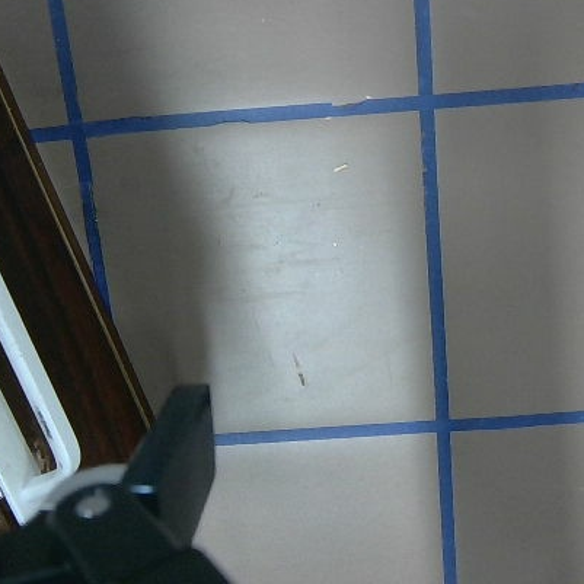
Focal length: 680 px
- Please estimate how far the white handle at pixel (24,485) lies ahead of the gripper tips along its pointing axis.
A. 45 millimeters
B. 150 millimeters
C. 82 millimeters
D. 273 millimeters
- B
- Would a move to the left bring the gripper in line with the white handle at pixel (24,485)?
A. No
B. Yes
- B
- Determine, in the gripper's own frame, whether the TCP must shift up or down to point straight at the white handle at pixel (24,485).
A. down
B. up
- A
